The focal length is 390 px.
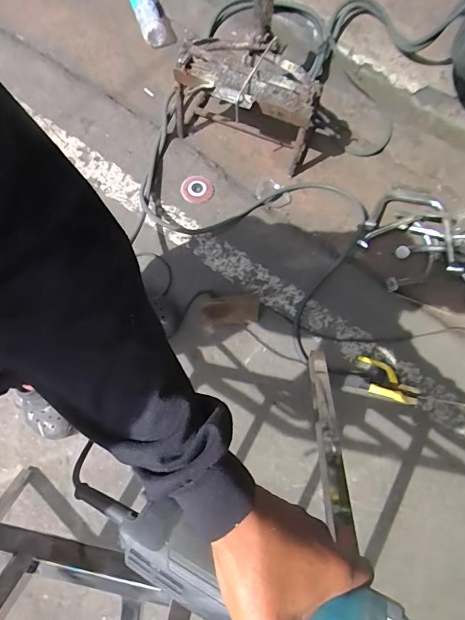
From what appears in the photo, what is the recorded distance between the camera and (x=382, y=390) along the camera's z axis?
3.217ft

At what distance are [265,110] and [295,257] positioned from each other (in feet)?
1.314

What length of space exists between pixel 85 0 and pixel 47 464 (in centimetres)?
152.4

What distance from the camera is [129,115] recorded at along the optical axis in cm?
124.3

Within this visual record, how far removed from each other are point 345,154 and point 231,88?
409 millimetres

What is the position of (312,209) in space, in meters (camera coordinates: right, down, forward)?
(0.244, -0.306, 1.190)

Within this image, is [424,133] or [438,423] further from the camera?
[424,133]

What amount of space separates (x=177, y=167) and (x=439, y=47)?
770 millimetres

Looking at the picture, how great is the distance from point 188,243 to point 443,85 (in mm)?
803

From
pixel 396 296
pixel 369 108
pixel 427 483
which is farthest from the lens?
pixel 369 108

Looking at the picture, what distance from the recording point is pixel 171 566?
0.274m

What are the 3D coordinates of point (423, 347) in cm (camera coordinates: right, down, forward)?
(49.6, 9.8, 101.3)

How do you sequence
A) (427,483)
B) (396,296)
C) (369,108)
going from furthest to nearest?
(369,108), (396,296), (427,483)

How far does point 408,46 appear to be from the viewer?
3.300 feet

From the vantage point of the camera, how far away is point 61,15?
1.394 metres

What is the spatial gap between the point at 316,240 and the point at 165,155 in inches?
21.24

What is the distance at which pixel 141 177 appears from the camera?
3.885ft

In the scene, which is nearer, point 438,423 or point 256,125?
point 438,423

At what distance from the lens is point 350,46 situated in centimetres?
111.9

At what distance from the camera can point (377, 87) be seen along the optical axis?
3.743 ft

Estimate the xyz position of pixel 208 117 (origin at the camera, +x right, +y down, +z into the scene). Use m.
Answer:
(-0.079, -0.627, 1.268)

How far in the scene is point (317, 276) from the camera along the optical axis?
1.080m

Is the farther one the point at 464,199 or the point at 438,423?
the point at 464,199
